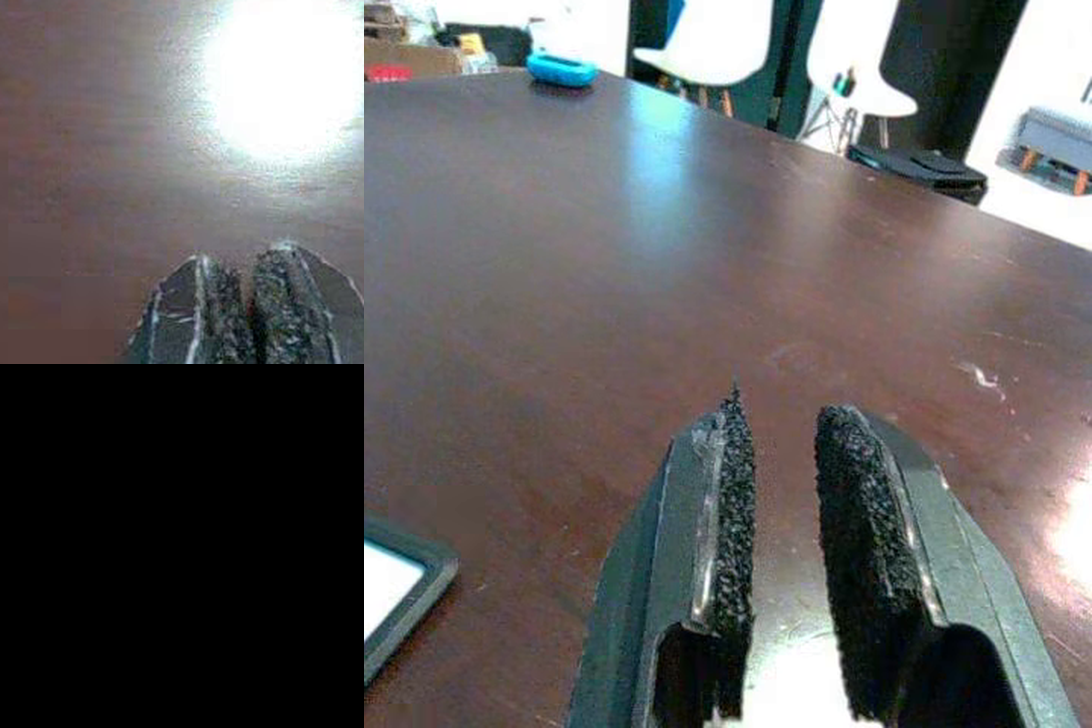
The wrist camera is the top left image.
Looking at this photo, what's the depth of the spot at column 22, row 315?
11.7 centimeters
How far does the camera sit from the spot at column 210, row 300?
8.5 centimeters
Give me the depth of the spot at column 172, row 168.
12.6 centimeters
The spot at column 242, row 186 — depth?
12.4 centimeters
